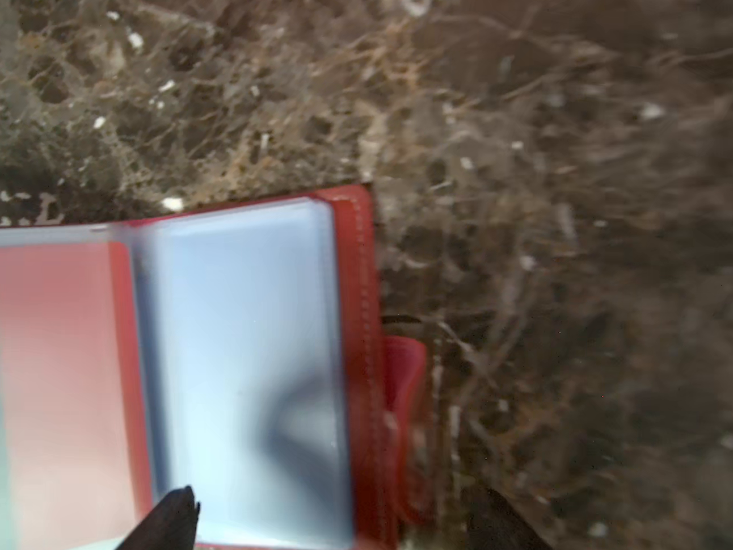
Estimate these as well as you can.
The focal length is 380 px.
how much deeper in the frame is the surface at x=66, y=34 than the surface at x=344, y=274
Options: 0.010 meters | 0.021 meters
0.021 meters
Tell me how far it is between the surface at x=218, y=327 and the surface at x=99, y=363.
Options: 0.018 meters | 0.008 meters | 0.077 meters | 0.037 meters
0.037 meters
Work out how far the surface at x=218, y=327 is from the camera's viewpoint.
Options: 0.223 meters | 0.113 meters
0.113 meters
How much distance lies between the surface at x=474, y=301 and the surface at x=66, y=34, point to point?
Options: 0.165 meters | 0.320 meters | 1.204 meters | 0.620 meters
0.165 meters
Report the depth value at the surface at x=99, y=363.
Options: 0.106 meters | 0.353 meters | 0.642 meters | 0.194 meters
0.106 meters
